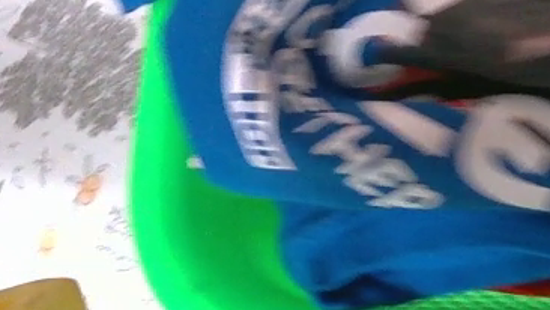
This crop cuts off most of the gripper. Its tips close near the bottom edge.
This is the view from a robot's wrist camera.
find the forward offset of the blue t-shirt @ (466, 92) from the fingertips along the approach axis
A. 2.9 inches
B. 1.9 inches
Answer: A. 2.9 inches
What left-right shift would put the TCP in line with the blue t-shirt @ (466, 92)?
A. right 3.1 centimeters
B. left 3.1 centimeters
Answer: A. right 3.1 centimeters
